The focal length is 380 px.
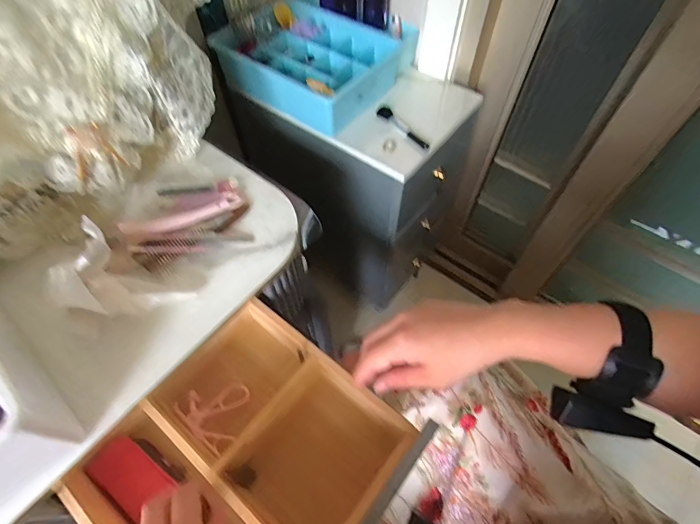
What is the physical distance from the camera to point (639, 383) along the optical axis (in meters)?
0.289

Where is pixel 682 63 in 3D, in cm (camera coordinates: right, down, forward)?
(67.6, -40.5, 77.6)

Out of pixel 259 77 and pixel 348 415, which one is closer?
pixel 348 415

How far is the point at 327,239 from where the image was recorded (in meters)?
1.000

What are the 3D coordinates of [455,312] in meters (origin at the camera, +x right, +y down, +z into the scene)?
(0.093, 0.044, 0.335)

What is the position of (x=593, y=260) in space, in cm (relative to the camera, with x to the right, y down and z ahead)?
(60.6, -0.3, 95.1)

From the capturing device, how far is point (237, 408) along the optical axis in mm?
466

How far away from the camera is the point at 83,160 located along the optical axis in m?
0.443

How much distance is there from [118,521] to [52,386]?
14.9cm

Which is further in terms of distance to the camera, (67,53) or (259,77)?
(259,77)

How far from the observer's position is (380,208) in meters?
0.699

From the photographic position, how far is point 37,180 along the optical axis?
1.377ft

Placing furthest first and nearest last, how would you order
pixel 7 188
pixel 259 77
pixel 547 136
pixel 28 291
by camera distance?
pixel 547 136 → pixel 259 77 → pixel 28 291 → pixel 7 188

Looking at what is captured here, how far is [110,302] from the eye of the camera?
0.380 meters

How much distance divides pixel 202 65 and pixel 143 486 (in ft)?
1.638

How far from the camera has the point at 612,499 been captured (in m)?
0.428

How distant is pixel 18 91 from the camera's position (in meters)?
0.384

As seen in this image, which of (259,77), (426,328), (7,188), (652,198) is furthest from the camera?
(652,198)

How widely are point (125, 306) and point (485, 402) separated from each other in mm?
440

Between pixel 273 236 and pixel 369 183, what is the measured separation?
259mm

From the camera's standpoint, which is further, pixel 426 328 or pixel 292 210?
pixel 292 210

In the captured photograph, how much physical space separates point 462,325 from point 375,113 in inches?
18.65

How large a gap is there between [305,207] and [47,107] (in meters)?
0.292
